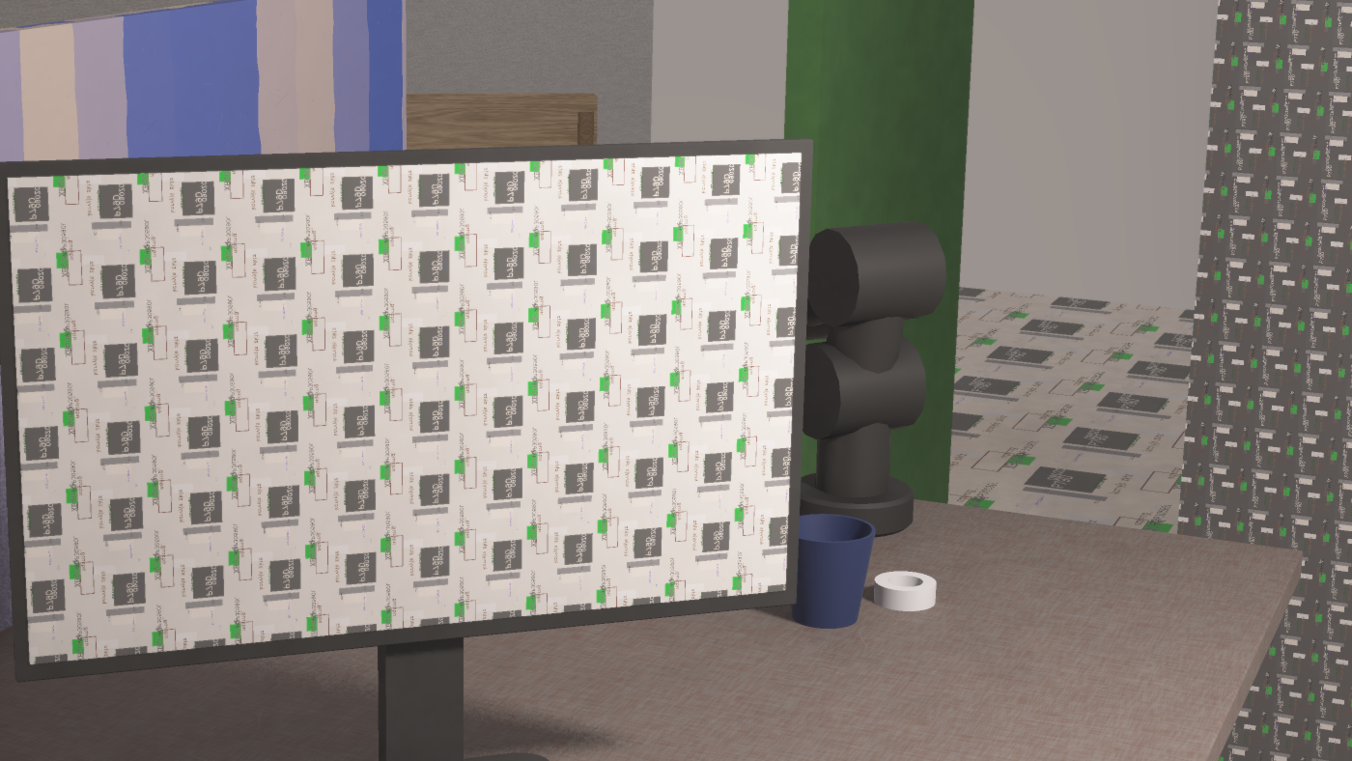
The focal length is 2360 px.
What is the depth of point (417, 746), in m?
1.65
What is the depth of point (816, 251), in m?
2.29
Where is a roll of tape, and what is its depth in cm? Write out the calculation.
Pixel: (905, 591)
Endpoints: (874, 591), (935, 591)
Size in pixels = 935 - 874 = 61 px
Real size: about 5.4 cm
Distance from the camera = focal length * real size / size in pixels = 2360 * 5.4 / 61 = 208.9 cm
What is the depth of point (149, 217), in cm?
148.9
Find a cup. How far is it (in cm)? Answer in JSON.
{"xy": [831, 570], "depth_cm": 204.6}
